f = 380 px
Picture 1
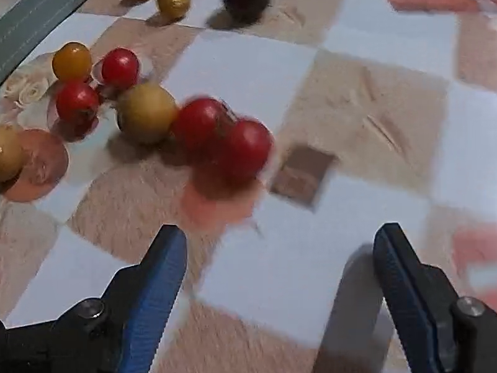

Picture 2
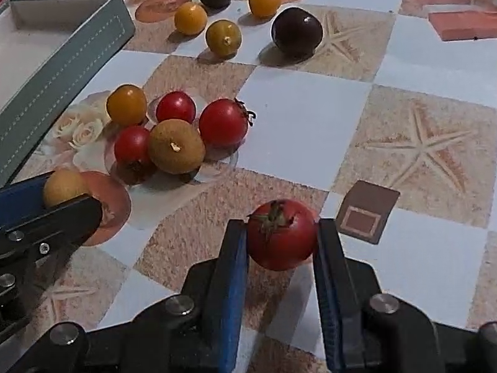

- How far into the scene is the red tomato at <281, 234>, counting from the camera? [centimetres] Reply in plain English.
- The red tomato at <281, 234> sits 10.3 cm from the camera.
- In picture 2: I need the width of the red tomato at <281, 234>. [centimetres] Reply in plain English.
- The span of the red tomato at <281, 234> from edge to edge is 2.0 cm.
